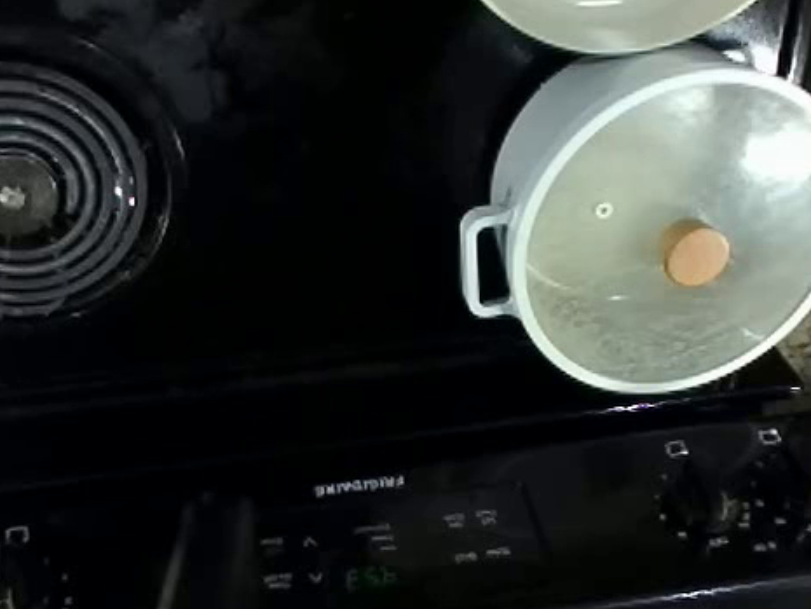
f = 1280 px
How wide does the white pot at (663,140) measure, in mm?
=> Just about 242 millimeters.
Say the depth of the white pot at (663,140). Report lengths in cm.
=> The depth is 84 centimeters.
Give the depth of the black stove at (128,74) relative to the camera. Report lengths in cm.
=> It's roughly 83 centimeters from the lens.
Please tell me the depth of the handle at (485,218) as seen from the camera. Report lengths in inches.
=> Around 32 inches.
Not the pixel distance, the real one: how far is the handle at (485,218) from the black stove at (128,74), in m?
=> 0.25 meters
